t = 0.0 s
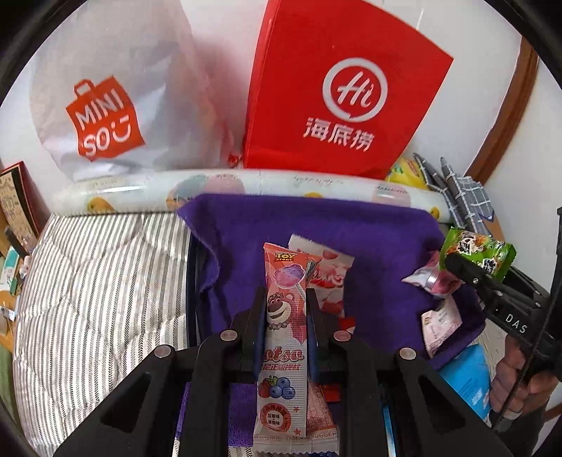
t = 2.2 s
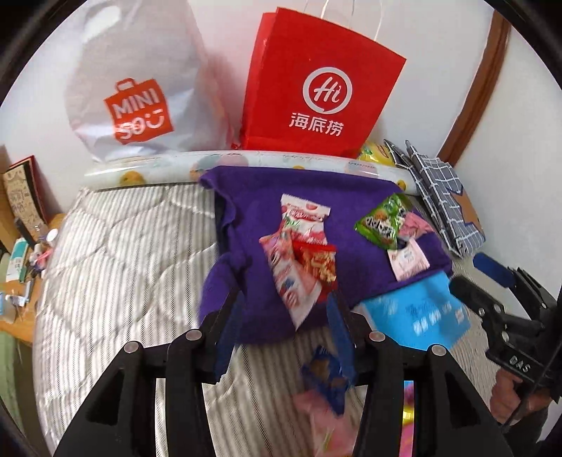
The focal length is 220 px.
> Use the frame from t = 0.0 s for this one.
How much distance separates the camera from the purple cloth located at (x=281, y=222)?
23.1 cm.
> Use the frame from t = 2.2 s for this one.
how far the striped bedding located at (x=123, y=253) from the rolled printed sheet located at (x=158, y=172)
12.0 cm.
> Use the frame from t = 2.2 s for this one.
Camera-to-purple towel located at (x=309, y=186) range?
32.8 cm.
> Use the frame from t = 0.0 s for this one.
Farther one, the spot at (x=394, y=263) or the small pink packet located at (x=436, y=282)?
The spot at (x=394, y=263).
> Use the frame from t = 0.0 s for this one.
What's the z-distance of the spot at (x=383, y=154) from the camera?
27.6 cm.
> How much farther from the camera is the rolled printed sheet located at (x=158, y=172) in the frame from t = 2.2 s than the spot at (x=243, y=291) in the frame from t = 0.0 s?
6.7 cm.
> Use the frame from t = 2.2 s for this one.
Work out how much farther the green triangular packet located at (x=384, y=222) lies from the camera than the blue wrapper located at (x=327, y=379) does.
11.8 cm.
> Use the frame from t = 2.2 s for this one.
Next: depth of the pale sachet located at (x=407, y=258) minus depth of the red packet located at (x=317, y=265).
4.9 cm.
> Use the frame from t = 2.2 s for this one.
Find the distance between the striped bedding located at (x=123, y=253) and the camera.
19.7 cm.
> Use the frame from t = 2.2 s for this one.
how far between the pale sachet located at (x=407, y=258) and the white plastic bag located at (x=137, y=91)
42.4 cm.
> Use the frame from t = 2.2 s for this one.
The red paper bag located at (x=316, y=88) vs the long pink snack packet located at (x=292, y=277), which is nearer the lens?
The long pink snack packet.
